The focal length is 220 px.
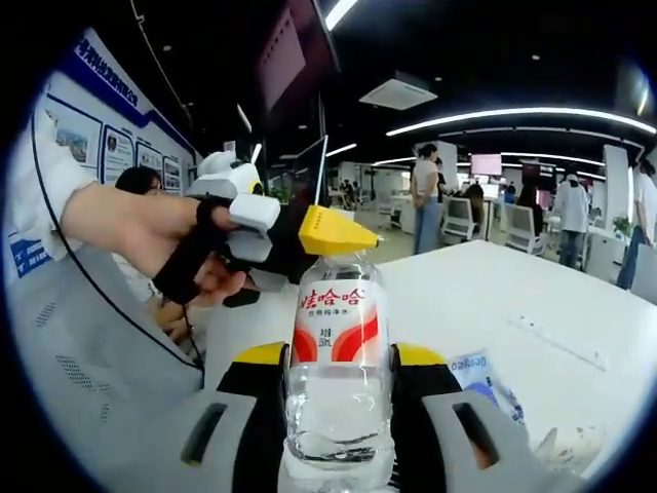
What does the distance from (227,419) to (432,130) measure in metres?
6.121

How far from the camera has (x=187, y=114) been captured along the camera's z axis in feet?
8.455

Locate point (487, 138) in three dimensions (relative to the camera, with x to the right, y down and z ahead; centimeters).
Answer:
(382.0, -287.2, 402.3)

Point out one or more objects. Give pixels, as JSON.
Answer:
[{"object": "water bottle", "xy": [335, 380]}, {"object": "table", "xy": [534, 287]}]

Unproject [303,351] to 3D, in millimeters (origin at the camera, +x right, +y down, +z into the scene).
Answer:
(-16, 46, 89)

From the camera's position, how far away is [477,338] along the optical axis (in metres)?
0.318

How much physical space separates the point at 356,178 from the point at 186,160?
422.6cm

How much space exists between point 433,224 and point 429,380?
2.835m

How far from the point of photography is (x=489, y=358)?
0.241 meters

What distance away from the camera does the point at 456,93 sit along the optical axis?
2618 millimetres

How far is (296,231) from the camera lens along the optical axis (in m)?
0.148

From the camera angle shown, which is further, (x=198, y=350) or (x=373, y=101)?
(x=373, y=101)

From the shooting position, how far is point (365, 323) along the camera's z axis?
98 mm

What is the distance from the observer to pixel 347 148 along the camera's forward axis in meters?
5.378

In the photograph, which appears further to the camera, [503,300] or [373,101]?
[373,101]

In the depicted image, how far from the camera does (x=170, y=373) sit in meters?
0.198

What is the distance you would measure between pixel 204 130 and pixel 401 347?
5198 millimetres

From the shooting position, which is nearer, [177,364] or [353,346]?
[353,346]
